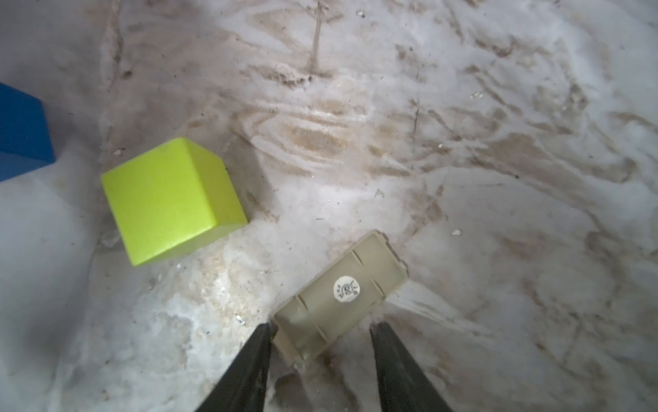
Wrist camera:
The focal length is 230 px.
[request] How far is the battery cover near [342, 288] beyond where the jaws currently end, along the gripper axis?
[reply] 1.2 cm ahead.
